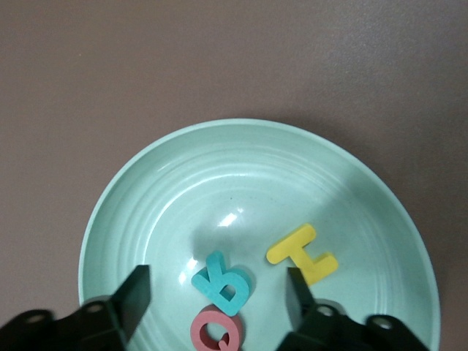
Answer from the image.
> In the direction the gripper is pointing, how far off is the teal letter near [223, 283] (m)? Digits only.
0.009
